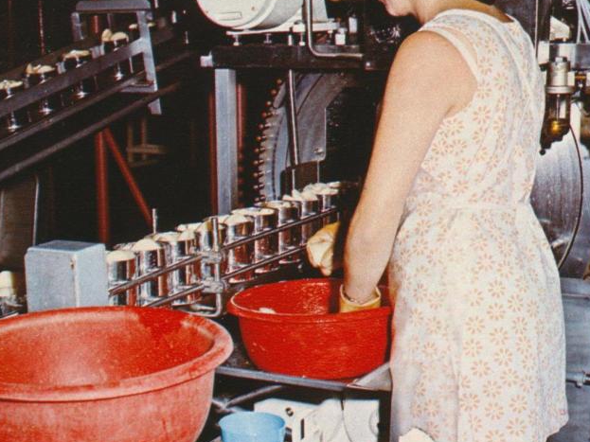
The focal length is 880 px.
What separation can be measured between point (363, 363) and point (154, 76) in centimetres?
226

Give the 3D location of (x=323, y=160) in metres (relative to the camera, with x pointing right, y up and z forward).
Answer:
(0.12, 0.26, 3.81)

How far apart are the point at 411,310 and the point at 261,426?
47 cm

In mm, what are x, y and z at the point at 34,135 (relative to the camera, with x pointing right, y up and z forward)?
(-1050, 344, 3509)

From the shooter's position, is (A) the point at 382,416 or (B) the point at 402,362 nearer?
(B) the point at 402,362

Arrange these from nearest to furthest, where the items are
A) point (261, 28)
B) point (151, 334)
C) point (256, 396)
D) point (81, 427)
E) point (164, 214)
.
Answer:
1. point (81, 427)
2. point (151, 334)
3. point (256, 396)
4. point (261, 28)
5. point (164, 214)

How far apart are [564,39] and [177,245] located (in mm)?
1457

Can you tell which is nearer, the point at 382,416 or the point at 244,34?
the point at 382,416

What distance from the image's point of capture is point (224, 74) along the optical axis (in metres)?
2.87

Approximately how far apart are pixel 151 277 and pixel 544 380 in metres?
0.96

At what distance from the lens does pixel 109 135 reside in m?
4.82

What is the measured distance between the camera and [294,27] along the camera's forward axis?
2793 millimetres

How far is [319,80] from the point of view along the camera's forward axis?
363 centimetres

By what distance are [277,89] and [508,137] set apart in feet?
6.24

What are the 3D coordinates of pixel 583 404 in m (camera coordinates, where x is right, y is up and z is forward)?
(0.88, -0.56, 2.77)

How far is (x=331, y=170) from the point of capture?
3926mm

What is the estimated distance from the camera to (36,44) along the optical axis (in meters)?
6.92

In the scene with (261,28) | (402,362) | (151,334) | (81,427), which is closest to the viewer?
(81,427)

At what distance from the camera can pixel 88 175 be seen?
734cm

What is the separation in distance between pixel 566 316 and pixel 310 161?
1271 millimetres

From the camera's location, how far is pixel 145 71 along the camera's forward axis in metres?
3.77

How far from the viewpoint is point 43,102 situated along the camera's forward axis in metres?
3.47

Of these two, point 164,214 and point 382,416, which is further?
point 164,214
